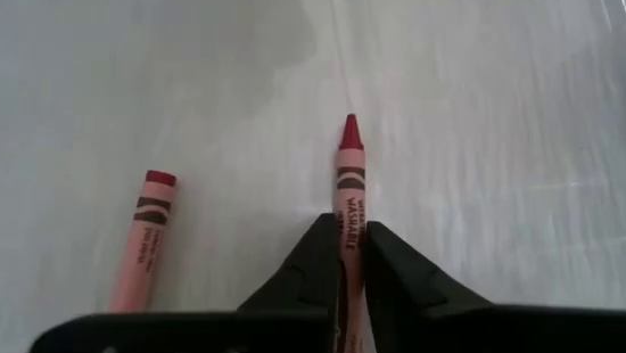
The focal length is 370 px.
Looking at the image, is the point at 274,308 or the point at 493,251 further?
the point at 493,251

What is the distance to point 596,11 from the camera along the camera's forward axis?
0.127m

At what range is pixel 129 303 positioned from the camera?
3.14 inches

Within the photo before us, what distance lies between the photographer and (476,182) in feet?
0.366

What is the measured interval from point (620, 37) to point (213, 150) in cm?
14.3

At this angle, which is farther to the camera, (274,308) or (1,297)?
(1,297)

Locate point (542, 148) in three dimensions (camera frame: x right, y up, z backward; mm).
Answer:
(73, 9, -116)

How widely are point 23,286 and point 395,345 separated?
91 mm

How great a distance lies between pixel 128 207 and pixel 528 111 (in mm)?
124

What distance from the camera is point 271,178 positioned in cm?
10.4

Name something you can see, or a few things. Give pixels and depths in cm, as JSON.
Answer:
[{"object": "red crayon", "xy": [349, 167], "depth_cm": 10.4}]

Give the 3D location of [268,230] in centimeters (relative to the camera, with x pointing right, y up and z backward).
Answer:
(-1.2, -1.4, -9.6)

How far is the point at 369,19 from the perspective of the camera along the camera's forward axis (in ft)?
0.379

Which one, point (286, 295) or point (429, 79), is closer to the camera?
point (286, 295)

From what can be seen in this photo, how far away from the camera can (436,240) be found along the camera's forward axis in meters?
0.107

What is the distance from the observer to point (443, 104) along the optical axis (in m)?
0.114

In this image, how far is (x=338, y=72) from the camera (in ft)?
0.367

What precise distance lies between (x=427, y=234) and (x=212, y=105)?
0.237 ft
